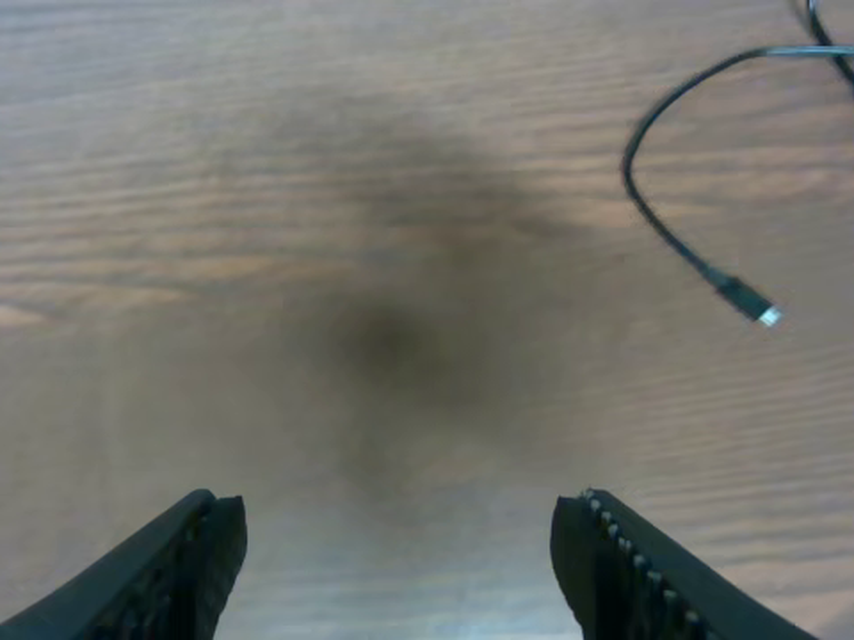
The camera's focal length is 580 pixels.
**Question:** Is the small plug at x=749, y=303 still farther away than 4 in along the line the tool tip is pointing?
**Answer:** yes

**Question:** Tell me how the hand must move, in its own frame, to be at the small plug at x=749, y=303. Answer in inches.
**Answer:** 6.6 in to the right; 1.6 in down; 7.1 in forward

